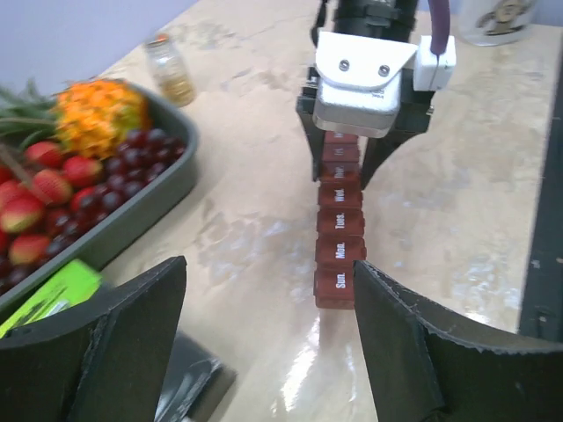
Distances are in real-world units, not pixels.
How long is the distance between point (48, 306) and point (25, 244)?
104mm

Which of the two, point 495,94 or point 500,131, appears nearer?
point 500,131

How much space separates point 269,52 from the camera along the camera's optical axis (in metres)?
0.596

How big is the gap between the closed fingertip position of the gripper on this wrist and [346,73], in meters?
0.103

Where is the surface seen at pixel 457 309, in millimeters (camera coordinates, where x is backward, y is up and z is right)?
(-304, -85, 153)

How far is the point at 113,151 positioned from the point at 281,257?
0.244 metres

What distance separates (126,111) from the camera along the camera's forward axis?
39.8 centimetres

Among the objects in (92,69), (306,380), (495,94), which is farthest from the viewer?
(92,69)

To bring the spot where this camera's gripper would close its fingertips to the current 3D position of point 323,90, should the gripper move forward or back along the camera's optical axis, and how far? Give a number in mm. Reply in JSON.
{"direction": "forward", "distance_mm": 24}

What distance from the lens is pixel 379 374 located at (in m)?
0.109

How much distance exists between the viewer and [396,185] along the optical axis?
39.3 centimetres

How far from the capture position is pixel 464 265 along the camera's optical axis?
328mm

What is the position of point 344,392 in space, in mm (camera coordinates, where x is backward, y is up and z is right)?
(-275, -144, 46)

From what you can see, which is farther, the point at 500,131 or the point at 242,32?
the point at 242,32

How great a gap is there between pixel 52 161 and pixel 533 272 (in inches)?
20.50

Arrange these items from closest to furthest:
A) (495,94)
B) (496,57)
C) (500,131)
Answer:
(500,131), (495,94), (496,57)

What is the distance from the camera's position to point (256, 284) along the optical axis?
339mm

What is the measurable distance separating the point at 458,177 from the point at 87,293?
15.67 inches

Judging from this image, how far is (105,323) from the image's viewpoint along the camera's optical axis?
3.29 inches

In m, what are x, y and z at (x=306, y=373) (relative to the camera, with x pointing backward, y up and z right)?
(-0.287, -0.134, 0.016)

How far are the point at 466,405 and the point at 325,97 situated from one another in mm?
145

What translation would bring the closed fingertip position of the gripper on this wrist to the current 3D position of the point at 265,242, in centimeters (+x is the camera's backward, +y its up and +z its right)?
(-21.9, -0.6, -1.5)

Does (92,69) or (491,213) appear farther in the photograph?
(92,69)

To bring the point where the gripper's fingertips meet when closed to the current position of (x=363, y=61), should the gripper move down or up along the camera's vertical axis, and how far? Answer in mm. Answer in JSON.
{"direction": "up", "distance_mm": 100}

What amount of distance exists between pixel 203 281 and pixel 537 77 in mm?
529

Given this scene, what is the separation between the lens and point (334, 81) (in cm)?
16.8

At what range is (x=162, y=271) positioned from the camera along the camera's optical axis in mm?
126
